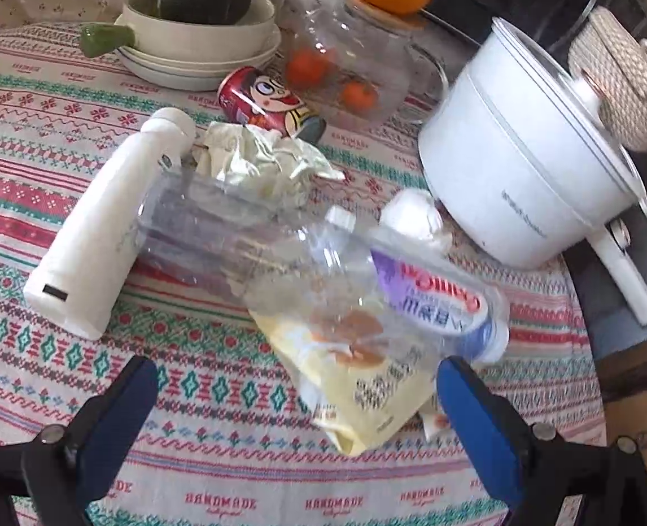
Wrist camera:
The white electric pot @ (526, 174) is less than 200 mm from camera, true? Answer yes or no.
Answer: No
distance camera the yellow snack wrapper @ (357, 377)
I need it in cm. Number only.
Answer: 18.7
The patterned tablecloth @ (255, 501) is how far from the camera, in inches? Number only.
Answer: 6.4
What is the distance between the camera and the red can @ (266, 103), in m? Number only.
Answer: 0.247
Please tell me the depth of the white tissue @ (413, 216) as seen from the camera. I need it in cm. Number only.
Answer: 26.0
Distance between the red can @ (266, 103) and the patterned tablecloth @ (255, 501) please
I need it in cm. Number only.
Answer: 27.5
